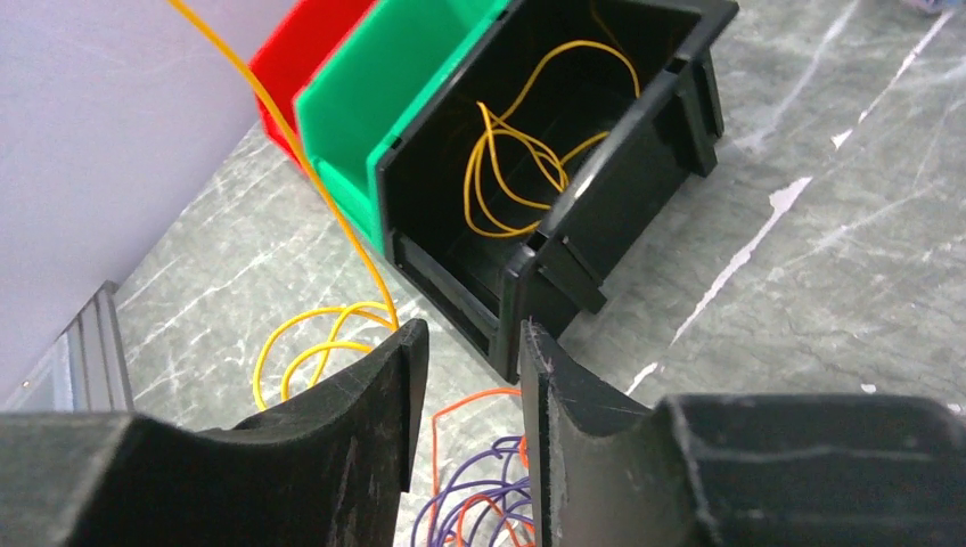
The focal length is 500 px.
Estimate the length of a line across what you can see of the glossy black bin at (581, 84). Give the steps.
Actual size ≈ 13.0 cm
Opposite edges: (462, 61), (652, 218)
Size in the image = √((652 - 462)² + (218 - 61)²) = 246 px
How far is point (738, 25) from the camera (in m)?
0.284
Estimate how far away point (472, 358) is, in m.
0.282
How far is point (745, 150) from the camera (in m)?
0.252
